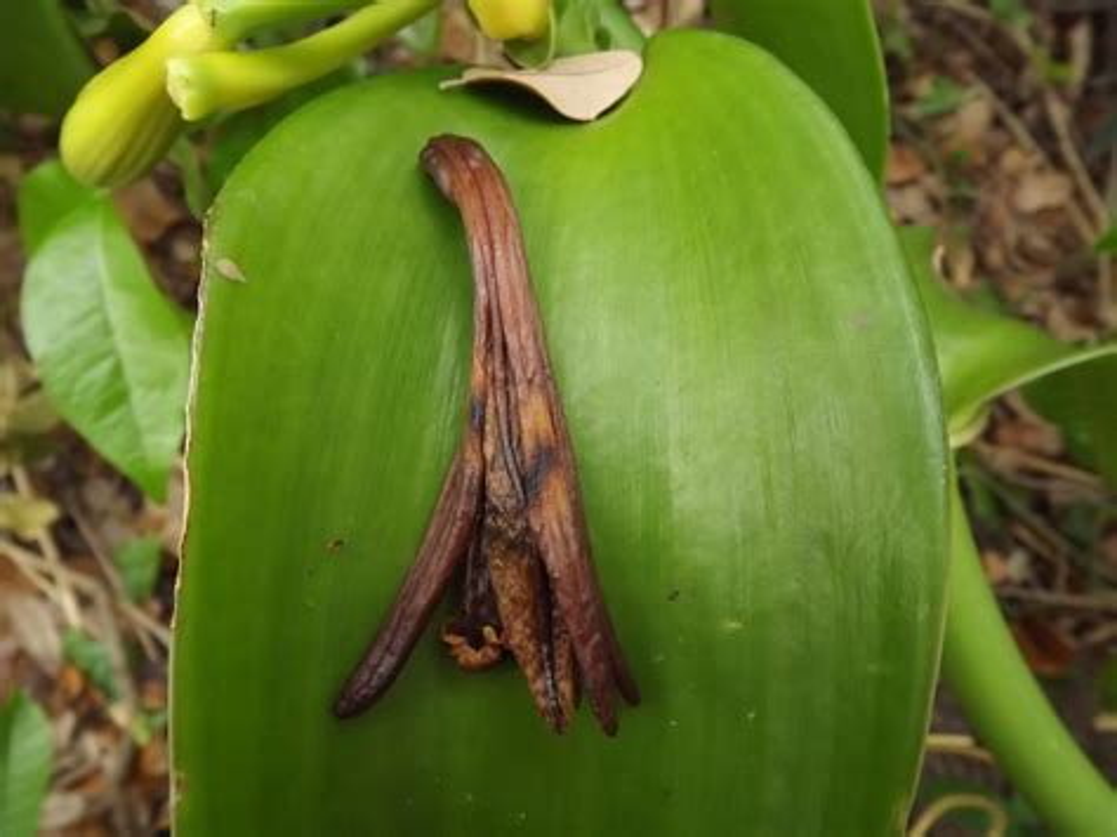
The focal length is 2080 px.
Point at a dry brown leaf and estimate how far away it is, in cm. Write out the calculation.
Location: (569, 81)
Edges: (441, 86), (639, 76)
Apparent size = √((639 - 441)² + (86 - 76)²) = 198 px
True size ≈ 2.6 cm
Distance from the camera = focal length × true size / apparent size = 2080 × 2.6 / 198 = 27.3 cm
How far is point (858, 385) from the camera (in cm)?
24.2
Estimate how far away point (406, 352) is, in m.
0.252
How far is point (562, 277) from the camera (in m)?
0.253
